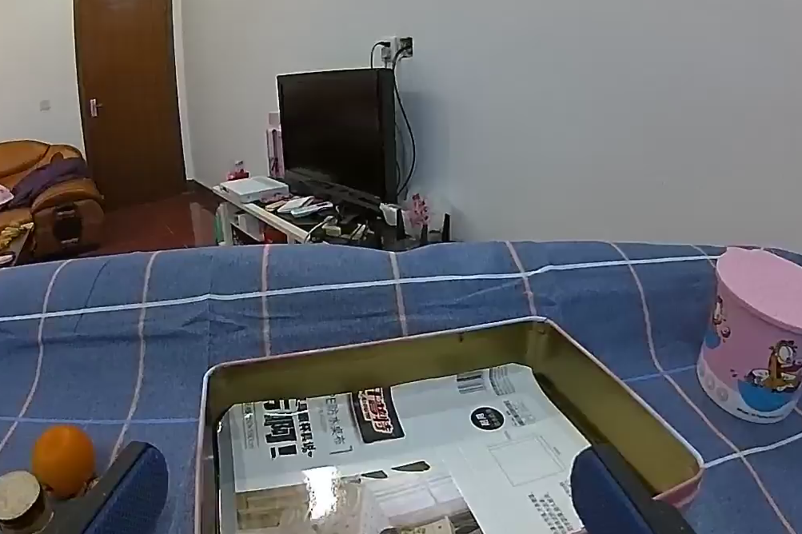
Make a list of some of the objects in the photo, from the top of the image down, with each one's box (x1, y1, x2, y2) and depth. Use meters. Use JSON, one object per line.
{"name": "black flat-screen television", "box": [277, 68, 398, 209], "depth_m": 1.706}
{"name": "white tv stand", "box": [212, 184, 309, 245], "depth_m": 2.246}
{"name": "orange fruit", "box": [31, 425, 96, 498], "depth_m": 0.211}

